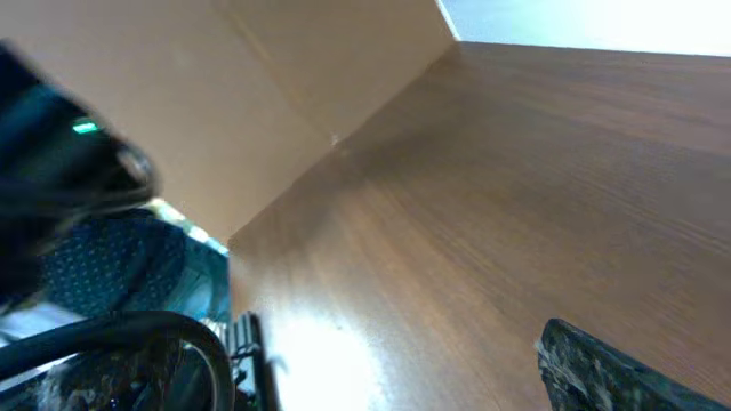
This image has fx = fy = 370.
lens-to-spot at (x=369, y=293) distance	542 mm.
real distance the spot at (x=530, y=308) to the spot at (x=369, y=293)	228 mm.
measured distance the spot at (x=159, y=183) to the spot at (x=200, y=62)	299 mm.
